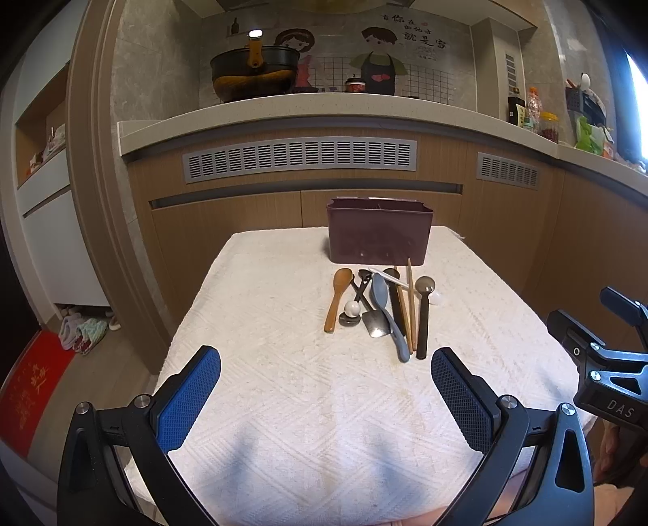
**Question:** Estimate the real-world distance between point <409, 208> and point <338, 332>.
**Answer:** about 291 mm

**Question:** distance from camera to point <293, 272>?
**Answer:** about 425 mm

**Question:** Quick check: how far is point <357, 121> from point <387, 345>?
**Answer:** about 486 mm

**Question:** Please tell me the depth of point <357, 121> as seen from the camera.
**Answer:** about 495 mm

**Question:** Distance of point <387, 345> from the lens?
**Answer:** about 278 mm

**Question:** How far does point <409, 208> lie from the point of view of this shot?
**Answer:** about 454 mm

**Question:** Point <389, 201> or point <250, 97>: which one is farther away from the camera?
**Answer:** point <250, 97>

**Question:** what is distance of point <338, 332> to the camera
**Answer:** about 299 mm

